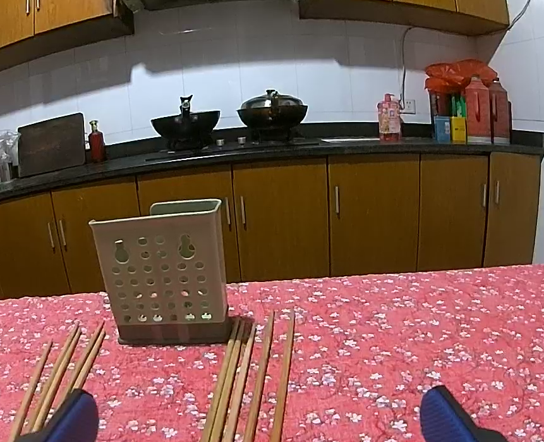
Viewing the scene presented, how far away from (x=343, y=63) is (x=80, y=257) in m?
1.64

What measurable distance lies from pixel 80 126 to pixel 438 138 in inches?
75.32

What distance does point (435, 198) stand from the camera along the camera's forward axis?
1.62 metres

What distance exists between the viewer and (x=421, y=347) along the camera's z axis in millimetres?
363

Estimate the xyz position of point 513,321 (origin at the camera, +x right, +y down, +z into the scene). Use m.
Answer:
(0.297, 0.110, 0.395)

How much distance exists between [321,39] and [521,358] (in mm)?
1998

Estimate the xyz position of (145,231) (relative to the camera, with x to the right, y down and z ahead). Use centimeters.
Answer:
(-12.2, 0.8, 36.4)

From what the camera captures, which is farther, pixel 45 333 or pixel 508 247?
pixel 508 247

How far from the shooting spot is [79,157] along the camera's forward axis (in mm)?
1884

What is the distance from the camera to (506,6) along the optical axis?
5.404 feet

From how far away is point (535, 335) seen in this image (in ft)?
1.17

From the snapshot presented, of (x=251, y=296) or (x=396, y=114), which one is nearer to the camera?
(x=251, y=296)

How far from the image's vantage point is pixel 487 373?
302 mm

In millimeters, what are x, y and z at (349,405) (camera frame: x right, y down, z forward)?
(64, 147, 285)

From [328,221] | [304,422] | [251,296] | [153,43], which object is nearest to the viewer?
[304,422]

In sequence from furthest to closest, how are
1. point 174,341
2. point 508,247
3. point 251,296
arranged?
point 508,247 > point 251,296 > point 174,341

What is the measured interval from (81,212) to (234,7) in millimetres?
1327

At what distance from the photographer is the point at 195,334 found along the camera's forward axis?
1.300ft

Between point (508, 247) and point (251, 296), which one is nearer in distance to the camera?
point (251, 296)

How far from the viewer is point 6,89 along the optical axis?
179.1cm

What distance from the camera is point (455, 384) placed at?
29.4cm

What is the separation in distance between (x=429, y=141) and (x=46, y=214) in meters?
1.74

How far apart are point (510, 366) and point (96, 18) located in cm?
190.2
